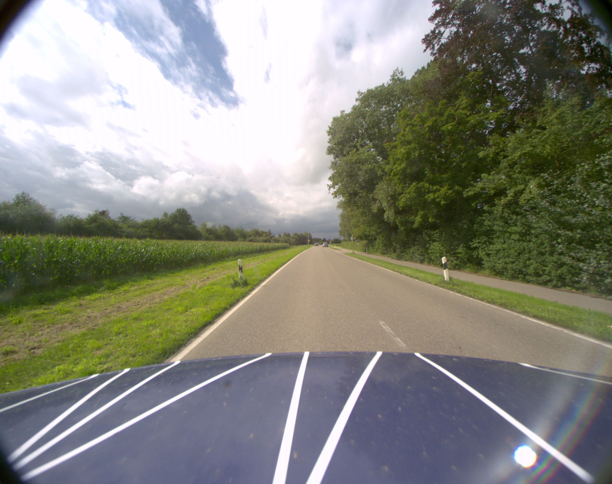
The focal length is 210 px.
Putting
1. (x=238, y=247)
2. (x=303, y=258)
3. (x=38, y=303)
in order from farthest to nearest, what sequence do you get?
(x=238, y=247) > (x=303, y=258) > (x=38, y=303)

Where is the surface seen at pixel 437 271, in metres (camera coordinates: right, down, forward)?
(8.72, 1.83, 14.34)

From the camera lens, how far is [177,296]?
7.35 metres

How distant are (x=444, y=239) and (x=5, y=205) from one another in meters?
76.8

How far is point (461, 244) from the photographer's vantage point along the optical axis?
543 inches

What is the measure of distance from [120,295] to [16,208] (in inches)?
2472

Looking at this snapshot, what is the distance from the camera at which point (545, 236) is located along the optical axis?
8910 mm

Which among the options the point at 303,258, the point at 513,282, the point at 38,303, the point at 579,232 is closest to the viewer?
the point at 38,303

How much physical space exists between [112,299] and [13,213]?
2479 inches

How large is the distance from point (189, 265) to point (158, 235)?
65187 mm

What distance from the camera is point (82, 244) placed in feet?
27.9

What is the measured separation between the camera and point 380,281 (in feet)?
30.3

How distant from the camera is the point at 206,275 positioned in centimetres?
1211

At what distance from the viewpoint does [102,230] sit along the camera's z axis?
5699 centimetres

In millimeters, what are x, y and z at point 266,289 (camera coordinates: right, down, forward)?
(-1487, 1646, 7879)

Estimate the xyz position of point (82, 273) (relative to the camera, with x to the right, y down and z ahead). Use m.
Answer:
(-8.80, 1.15, 8.44)

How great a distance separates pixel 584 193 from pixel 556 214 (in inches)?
34.0

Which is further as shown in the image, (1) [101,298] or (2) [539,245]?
(2) [539,245]

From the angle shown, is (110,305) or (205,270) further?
(205,270)

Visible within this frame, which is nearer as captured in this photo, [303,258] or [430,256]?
[430,256]

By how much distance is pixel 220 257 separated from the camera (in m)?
20.5

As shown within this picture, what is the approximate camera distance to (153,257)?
480 inches

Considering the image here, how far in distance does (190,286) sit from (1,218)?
2476 inches
